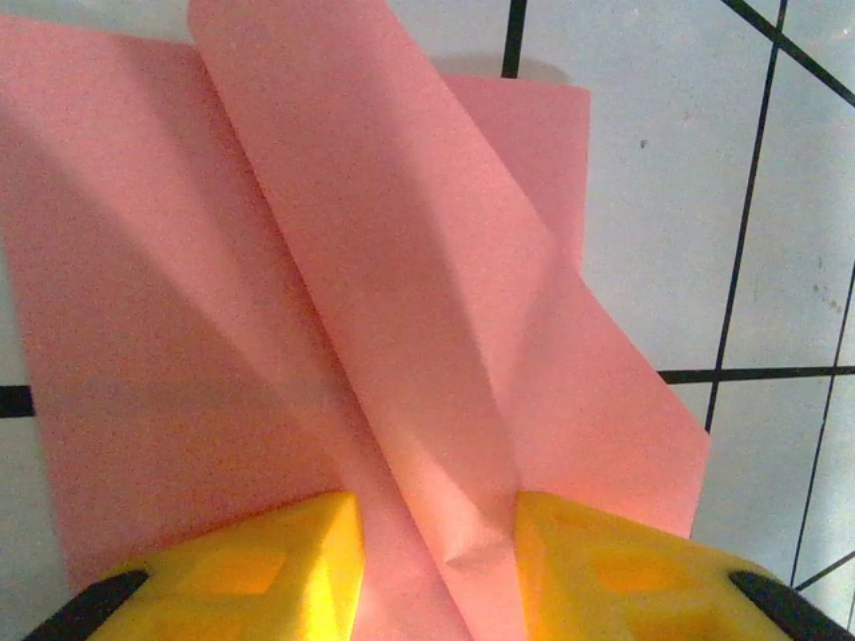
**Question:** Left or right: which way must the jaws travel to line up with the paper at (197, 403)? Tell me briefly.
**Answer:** It's left for the paper at (197, 403).

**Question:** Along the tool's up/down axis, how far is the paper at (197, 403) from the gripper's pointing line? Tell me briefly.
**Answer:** Looks like 28 millimetres up.

